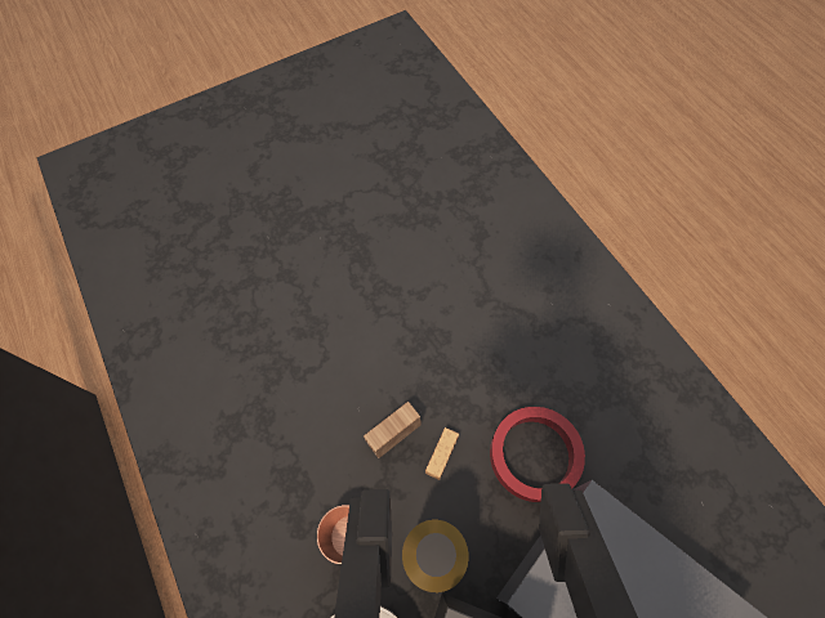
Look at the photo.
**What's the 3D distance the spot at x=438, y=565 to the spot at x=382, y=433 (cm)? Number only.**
18.9

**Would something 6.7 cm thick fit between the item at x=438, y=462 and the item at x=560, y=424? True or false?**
false

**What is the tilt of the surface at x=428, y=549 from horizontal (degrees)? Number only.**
0

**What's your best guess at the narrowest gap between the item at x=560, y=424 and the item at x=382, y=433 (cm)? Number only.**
8.2

